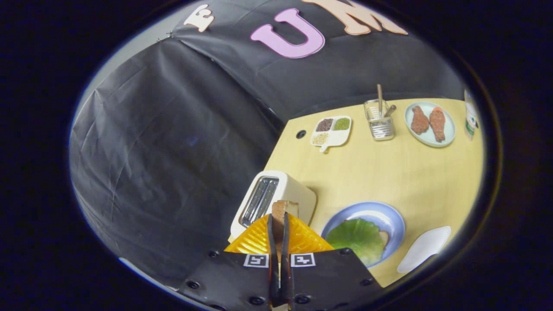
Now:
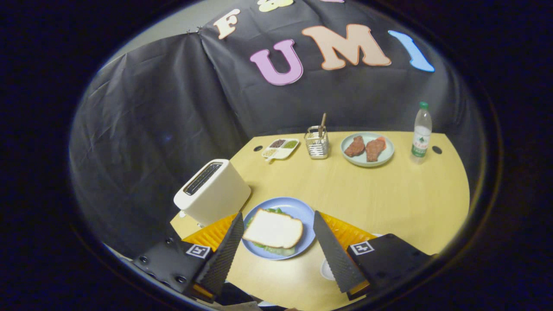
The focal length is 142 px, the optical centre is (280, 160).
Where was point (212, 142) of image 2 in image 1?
[243, 138]
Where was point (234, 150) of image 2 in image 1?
[272, 141]
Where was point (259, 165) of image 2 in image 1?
[311, 157]
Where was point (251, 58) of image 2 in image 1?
[253, 37]
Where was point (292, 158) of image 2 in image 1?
[351, 142]
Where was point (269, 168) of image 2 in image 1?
[327, 160]
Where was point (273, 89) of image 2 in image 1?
[294, 63]
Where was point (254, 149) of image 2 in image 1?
[296, 136]
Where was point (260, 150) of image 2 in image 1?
[305, 136]
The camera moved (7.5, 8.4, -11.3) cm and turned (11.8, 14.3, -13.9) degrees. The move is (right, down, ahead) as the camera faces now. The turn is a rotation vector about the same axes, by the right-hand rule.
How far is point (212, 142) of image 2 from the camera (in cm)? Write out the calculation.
In image 1: (243, 138)
Lens distortion: too large to triangulate
Depth ≈ 84.2 cm
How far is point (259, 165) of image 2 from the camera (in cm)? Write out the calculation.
In image 1: (311, 157)
Lens distortion: small
With the camera's turn undone = (311, 157) rotated by (-11.8, -14.3, 13.9) degrees = (272, 189)
Shift in y = 189 − 165 = 24 px
Pixels from centre = 189 − 160 = 29 px
Depth = (focal length × move down − pixels from centre × move ahead) / shift = (142 × 8.4 − 29 × (-11.3)) / 24 = (1192.8 − (-327.7)) / 24 = 1520.5 / 24 = 63.4 cm
